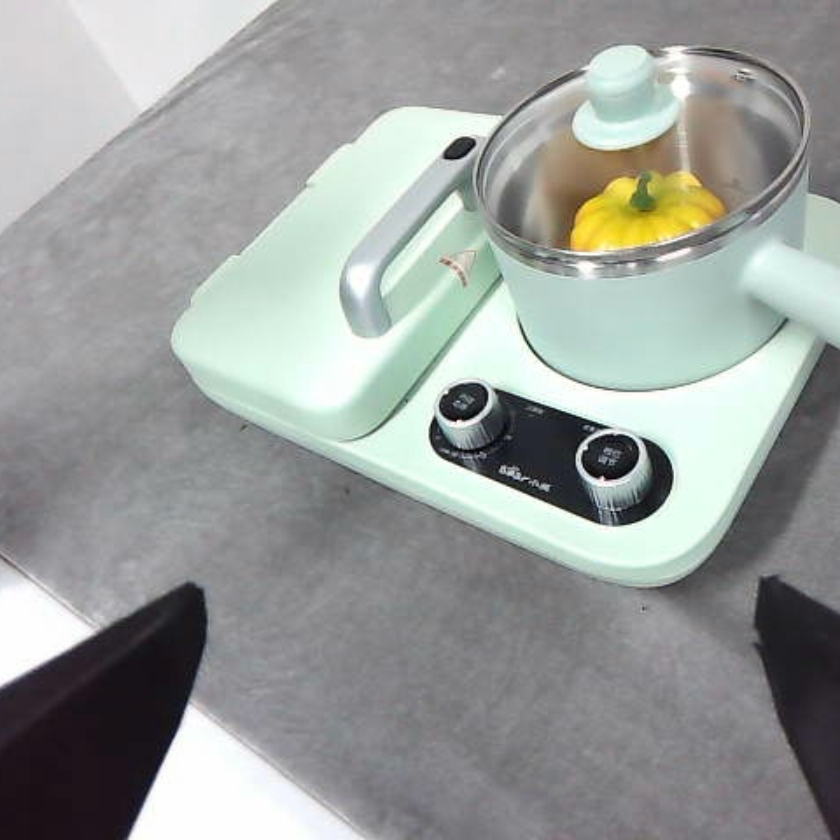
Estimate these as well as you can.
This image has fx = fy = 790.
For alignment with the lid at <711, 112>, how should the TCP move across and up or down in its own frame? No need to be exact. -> 11 centimetres to the right, 7 centimetres up
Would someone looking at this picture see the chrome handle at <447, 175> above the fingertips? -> yes
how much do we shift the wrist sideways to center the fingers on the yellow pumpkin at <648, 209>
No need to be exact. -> 9 centimetres to the right
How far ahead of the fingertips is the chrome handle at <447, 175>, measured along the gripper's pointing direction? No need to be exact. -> 36 centimetres
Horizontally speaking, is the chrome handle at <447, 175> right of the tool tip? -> no
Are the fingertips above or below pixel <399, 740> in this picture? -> above
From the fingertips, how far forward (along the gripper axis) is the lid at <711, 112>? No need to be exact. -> 30 centimetres
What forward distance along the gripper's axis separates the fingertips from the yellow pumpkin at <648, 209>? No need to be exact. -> 31 centimetres
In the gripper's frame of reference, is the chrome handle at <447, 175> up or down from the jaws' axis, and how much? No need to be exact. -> 4 centimetres up
